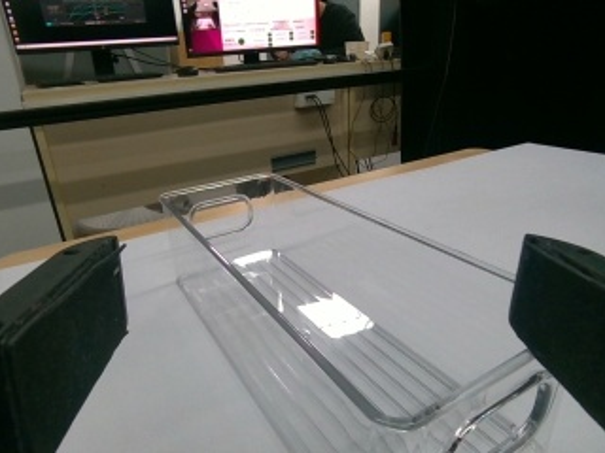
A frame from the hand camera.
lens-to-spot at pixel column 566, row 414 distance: 20.4 cm
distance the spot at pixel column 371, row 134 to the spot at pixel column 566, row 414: 175.2 cm
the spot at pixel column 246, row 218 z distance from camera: 32.7 cm
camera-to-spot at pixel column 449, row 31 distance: 145.7 cm
